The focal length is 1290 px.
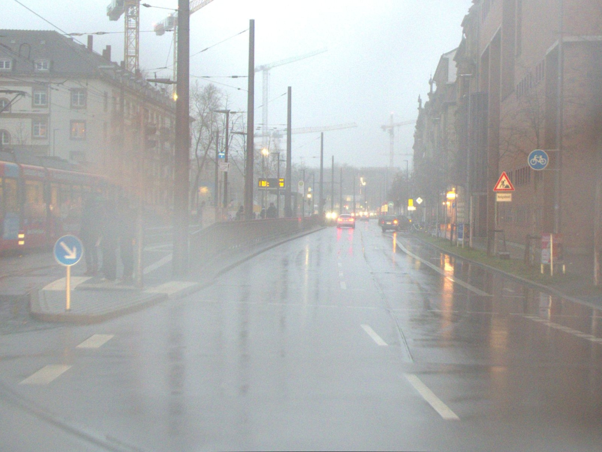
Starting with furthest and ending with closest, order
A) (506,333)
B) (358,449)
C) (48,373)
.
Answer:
(506,333) → (48,373) → (358,449)

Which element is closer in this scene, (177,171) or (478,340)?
(177,171)

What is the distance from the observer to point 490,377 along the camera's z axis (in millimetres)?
49003

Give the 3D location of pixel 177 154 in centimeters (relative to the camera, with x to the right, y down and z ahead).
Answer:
(-170, -98, 1776)

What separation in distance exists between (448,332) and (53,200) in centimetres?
3312

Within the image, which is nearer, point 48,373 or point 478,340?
point 48,373

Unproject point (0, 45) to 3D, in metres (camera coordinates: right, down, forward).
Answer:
(-4.04, -2.41, 17.36)

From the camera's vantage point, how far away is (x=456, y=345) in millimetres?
49082

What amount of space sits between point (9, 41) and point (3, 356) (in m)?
4.20

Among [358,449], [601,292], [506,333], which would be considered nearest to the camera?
[358,449]

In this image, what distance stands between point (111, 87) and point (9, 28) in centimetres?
155

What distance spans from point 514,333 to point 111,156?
33416 mm

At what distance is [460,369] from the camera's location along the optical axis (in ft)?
160

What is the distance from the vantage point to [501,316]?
49.1 m

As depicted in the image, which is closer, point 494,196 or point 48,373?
point 48,373

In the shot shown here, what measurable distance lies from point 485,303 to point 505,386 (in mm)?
3196

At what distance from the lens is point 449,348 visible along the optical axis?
1934 inches

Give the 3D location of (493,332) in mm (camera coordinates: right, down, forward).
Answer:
(7341, 4037, 49091)

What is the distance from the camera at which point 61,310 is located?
694 inches

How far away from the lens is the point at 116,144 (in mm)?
17670

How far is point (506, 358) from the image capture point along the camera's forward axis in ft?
161

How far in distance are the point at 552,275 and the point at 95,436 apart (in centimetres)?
2331

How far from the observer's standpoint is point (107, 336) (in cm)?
1768
